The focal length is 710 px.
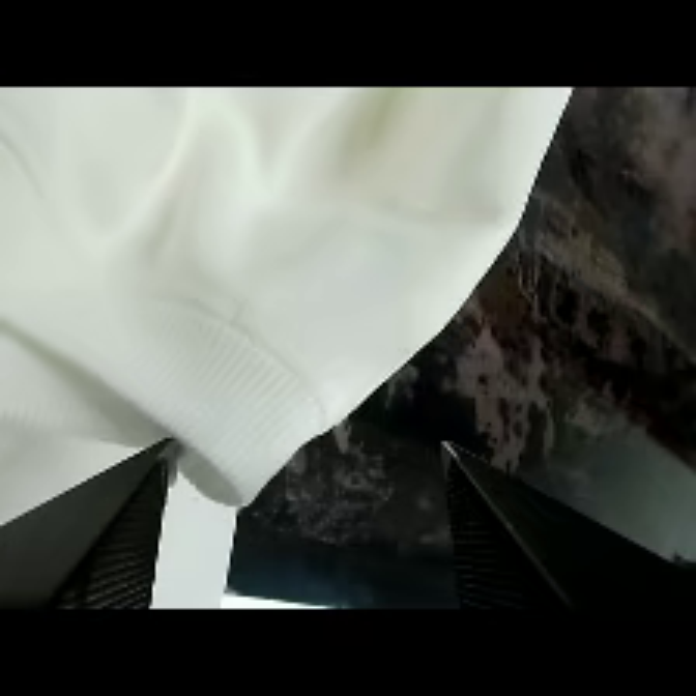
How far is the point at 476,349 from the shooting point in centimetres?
36.8

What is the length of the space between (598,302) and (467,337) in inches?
3.96

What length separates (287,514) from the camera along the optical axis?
33.7 centimetres

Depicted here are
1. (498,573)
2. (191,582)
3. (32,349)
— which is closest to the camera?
(498,573)

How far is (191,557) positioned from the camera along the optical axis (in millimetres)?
315

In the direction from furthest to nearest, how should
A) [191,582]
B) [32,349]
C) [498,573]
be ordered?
[191,582]
[32,349]
[498,573]

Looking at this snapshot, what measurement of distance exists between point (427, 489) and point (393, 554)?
0.040 m

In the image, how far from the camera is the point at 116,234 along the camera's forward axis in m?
0.234

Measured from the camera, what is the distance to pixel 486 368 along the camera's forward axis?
1.236 ft

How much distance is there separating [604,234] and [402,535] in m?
0.199

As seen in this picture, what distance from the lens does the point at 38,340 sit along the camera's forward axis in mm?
226

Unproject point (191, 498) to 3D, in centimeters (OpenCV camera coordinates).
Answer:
(-4.7, 4.9, 30.5)

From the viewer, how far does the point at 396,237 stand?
0.247m

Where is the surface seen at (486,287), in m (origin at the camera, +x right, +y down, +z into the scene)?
(0.092, -0.049, 0.356)

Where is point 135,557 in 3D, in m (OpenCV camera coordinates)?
(-0.038, 0.039, 0.163)

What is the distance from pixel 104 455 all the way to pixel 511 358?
22.4 centimetres

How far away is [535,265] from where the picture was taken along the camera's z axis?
0.370m

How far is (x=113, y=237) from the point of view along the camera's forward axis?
0.234 m

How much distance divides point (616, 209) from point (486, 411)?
0.430 ft

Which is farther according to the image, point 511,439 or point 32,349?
point 511,439

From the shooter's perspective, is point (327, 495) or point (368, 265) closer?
point (368, 265)

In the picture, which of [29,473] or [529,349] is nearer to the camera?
[29,473]

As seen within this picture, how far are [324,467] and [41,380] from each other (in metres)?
0.150
